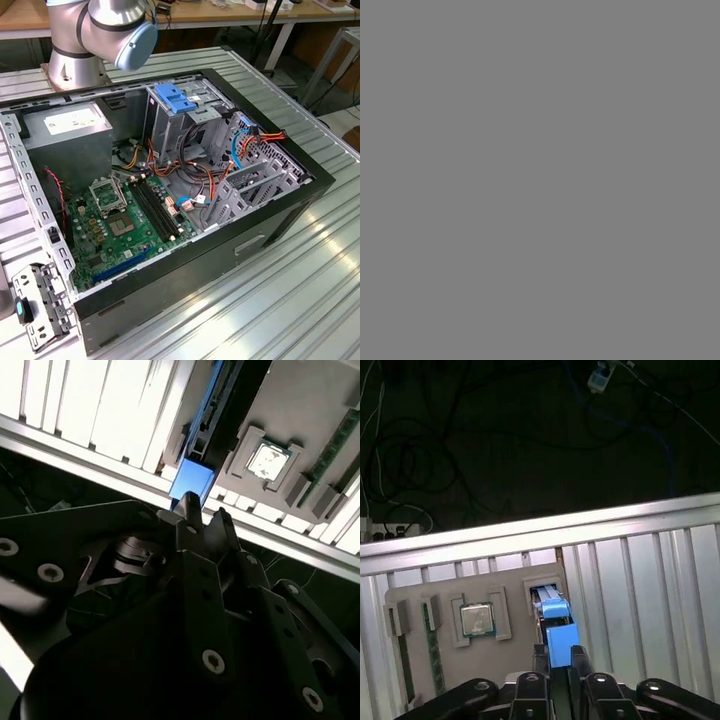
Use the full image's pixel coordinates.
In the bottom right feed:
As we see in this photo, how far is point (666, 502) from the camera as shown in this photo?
0.357 meters

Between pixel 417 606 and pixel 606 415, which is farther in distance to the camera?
pixel 606 415

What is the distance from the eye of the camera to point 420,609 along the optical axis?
1.095ft

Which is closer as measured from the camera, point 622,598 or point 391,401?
point 622,598

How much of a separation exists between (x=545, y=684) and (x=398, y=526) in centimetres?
120.5

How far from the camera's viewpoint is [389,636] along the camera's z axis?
1.129ft

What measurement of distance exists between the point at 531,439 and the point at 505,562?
95.1 centimetres

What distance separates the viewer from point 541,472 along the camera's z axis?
3.925 feet

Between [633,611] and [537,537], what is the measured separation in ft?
0.482

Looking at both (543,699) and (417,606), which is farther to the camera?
(417,606)

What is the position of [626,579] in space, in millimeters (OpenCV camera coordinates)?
(105, 48, 357)

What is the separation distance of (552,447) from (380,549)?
966 millimetres

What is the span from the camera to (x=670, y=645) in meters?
0.355

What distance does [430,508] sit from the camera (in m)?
1.184

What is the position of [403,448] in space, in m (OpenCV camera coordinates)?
(-0.547, -0.367, 1.190)

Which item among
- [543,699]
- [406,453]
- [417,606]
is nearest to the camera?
[543,699]

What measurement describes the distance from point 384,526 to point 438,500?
232 millimetres

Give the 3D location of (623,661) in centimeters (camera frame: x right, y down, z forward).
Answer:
(10.1, 14.6, 35.2)

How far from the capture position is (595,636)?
35.2cm

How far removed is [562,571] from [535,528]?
0.058m

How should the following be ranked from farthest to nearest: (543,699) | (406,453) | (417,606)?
(406,453) → (417,606) → (543,699)

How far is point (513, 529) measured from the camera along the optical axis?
35.2 centimetres

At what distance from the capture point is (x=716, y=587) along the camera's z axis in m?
0.359
